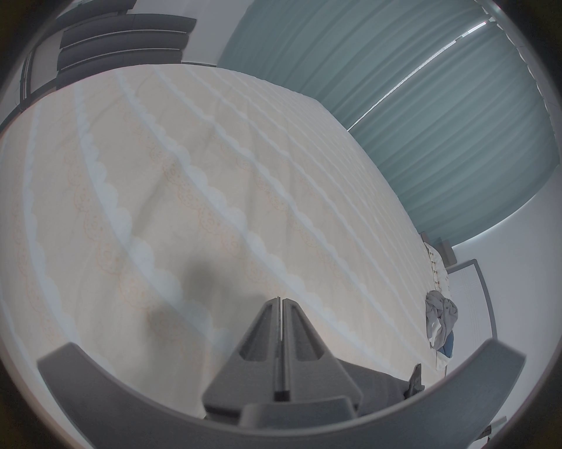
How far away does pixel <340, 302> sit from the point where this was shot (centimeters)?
16.9 centimeters
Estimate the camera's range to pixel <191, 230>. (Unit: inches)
4.3 inches
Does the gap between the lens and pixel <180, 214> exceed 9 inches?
No
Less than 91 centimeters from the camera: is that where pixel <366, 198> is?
Yes
